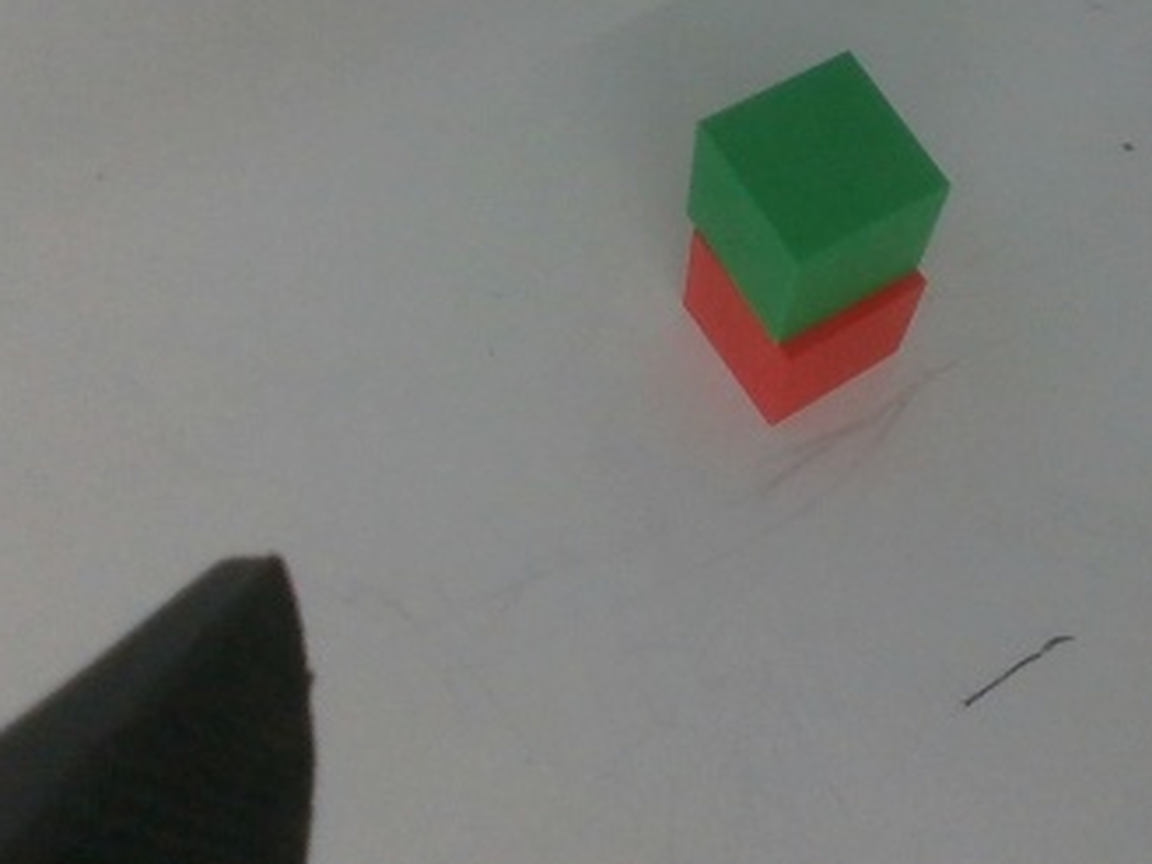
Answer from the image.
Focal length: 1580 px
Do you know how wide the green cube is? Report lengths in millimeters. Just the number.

64

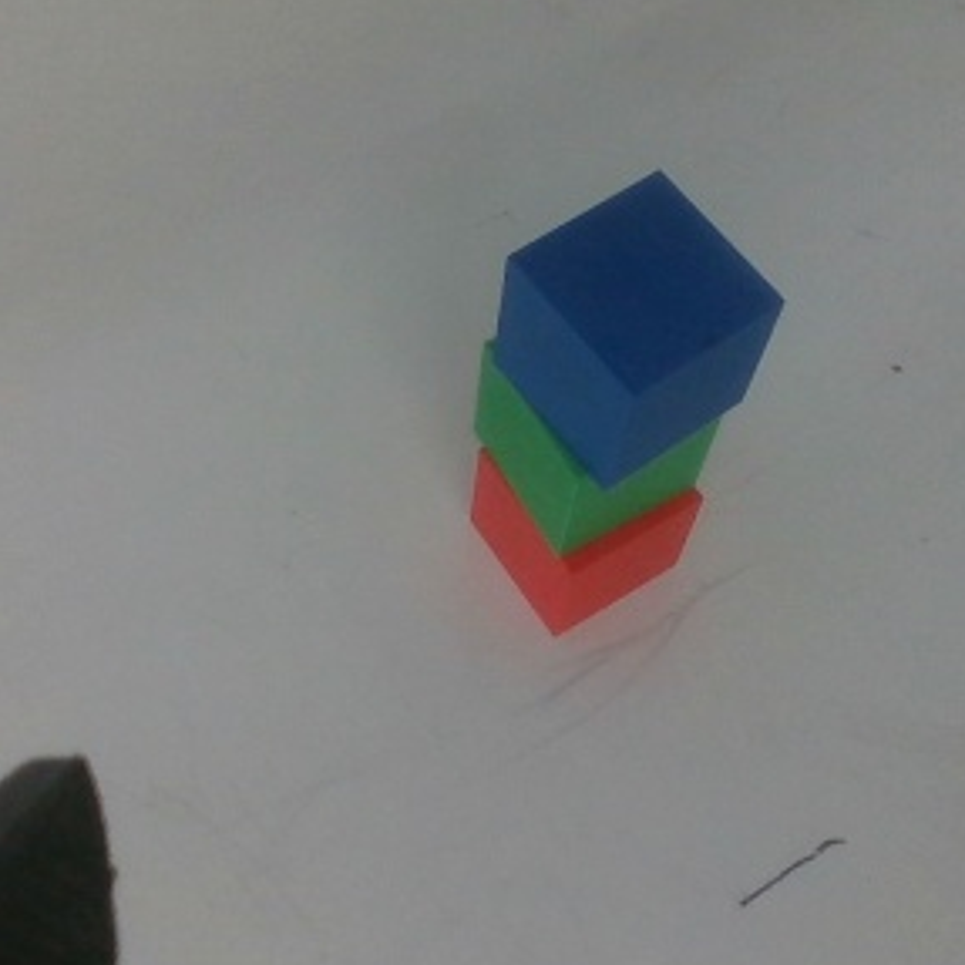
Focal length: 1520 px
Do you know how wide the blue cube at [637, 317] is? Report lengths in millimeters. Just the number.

66

